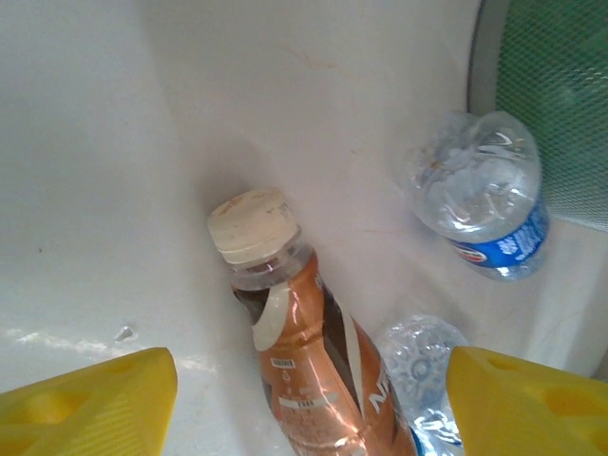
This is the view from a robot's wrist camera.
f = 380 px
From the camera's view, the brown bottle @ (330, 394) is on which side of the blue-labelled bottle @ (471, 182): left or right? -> Left.
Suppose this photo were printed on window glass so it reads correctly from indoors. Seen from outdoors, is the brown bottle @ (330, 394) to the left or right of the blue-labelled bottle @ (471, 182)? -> Right.
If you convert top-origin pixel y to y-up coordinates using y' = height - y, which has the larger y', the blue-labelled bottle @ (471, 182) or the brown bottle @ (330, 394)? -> The blue-labelled bottle.
